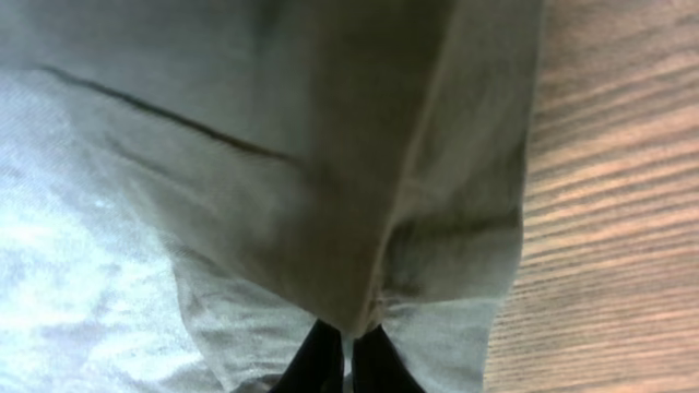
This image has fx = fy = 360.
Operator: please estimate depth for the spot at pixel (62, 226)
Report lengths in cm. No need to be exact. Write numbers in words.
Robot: Nine centimetres.
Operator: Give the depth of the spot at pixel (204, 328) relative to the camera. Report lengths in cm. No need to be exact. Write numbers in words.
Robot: Eleven centimetres.
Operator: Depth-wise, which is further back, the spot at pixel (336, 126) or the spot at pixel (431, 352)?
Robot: The spot at pixel (431, 352).
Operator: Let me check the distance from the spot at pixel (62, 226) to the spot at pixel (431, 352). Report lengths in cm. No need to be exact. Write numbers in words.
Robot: Eleven centimetres.
